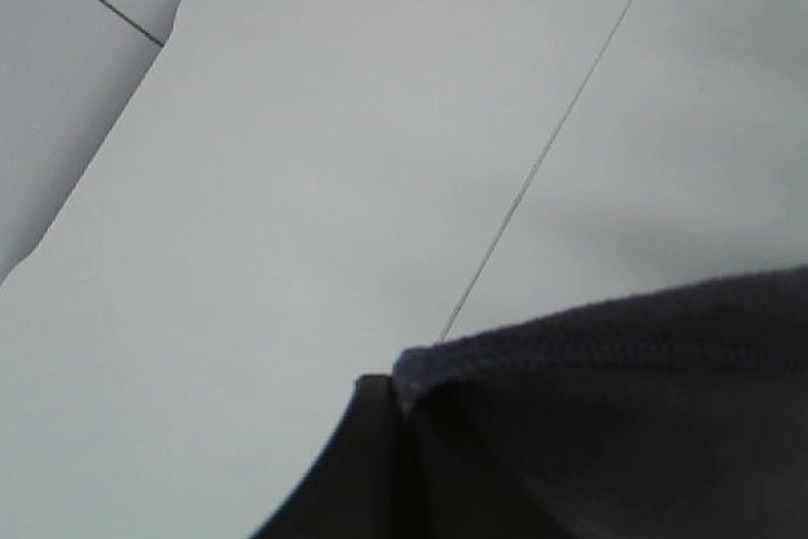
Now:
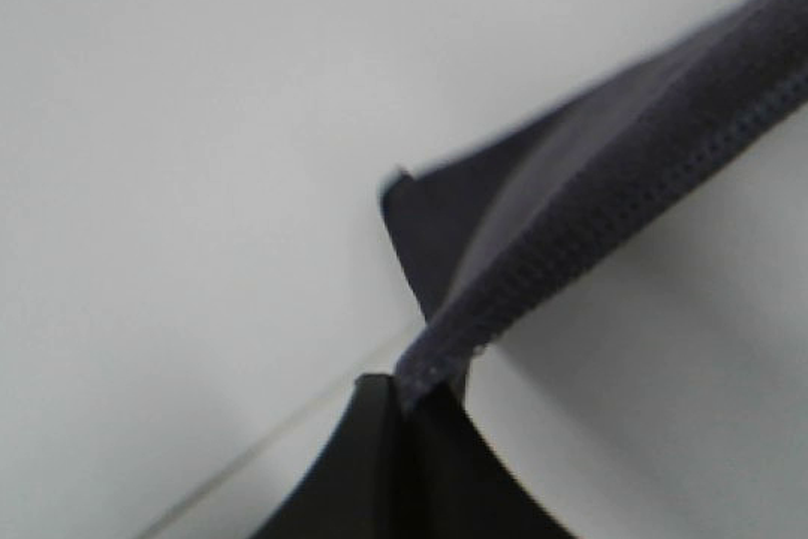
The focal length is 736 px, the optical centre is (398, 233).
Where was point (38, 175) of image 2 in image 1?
[66, 464]
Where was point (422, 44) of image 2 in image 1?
[311, 273]
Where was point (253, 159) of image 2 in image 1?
[220, 394]
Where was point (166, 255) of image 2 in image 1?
[178, 489]
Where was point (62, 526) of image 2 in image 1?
out of view
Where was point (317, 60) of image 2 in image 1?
[245, 307]
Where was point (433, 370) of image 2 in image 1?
on the gripper
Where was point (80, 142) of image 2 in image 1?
[91, 427]
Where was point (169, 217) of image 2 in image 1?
[173, 460]
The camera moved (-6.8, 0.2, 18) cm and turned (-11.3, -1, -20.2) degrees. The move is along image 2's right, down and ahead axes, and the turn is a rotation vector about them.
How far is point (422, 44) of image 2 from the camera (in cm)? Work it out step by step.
In image 1: (311, 273)
Lens distortion: small
With the camera's turn undone = (311, 273) rotated by (11.3, 1, 20.2) degrees = (340, 99)
Parallax in x = 340 - 422 = -82 px
Pixels from centre = 340 - 398 = -58 px
Depth = (focal length * move right - pixels from centre * move ahead) / parallax = (736 * (-6.8) - (-58) * 18) / (-82) = (-5004.8 - (-1044)) / (-82) = -3960.8 / (-82) = 48.3 cm
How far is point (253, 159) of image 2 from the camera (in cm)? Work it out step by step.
In image 1: (220, 394)
Lens distortion: small
With the camera's turn undone = (220, 394) rotated by (11.3, 1, 20.2) degrees = (217, 182)
Parallax in x = 217 - 253 = -36 px
Pixels from centre = 217 - 398 = -181 px
Depth = (focal length * move right - pixels from centre * move ahead) / parallax = (736 * (-6.8) - (-181) * 18) / (-36) = (-5004.8 - (-3258)) / (-36) = -1746.8 / (-36) = 48.5 cm
